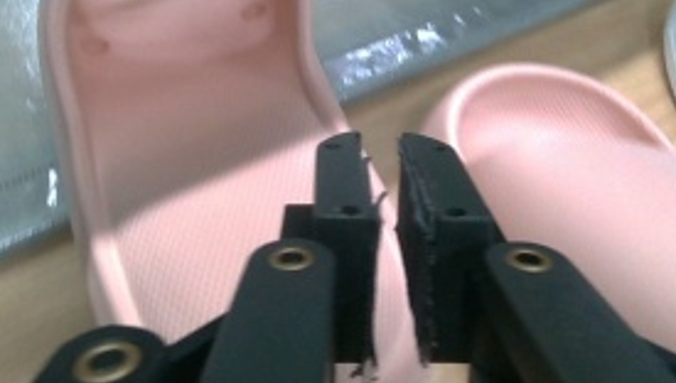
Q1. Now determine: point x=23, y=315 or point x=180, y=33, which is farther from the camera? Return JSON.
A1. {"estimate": "point x=180, y=33"}

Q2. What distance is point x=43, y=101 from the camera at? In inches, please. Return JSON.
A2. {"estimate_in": 8.4}

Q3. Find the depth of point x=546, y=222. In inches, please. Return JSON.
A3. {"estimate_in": 5.7}

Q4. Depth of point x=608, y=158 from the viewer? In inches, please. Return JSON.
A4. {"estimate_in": 6.0}

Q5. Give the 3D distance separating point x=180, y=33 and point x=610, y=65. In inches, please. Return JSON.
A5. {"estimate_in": 8.3}

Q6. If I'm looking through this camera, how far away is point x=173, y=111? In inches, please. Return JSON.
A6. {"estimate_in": 7.7}

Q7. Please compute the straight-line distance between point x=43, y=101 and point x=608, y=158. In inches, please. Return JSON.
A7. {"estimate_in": 8.2}

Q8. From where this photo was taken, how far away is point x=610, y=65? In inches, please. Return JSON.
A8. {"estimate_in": 10.7}

